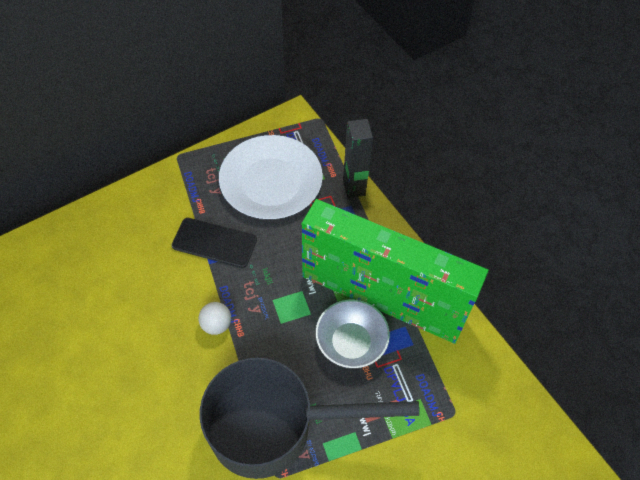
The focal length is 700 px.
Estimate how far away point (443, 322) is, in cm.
118.8
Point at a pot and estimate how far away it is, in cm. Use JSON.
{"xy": [270, 416], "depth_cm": 115.9}
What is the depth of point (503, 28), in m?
2.596
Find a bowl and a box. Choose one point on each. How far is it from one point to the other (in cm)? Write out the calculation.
Bowl: pixel (352, 333), depth ≈ 123.7 cm
Box: pixel (357, 157), depth ≈ 128.0 cm
Difference in the image plane ≈ 31.8 cm
Depth difference = 128.0 - 123.7 = 4.3 cm
Distance = √(difference in the image plane² + depth difference²) = √(31.8² + 4.3²) = 32.1 cm
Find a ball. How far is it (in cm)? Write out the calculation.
Pixel: (214, 318)
Opposite edges: (203, 307), (226, 329)
Size in the image = √((226 - 203)² + (329 - 307)²) = 32 px
Physical size ≈ 5.5 cm
Distance from the camera = focal length × physical size / size in the image = 700 × 5.5 / 32 = 120.3 cm
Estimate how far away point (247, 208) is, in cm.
135.5
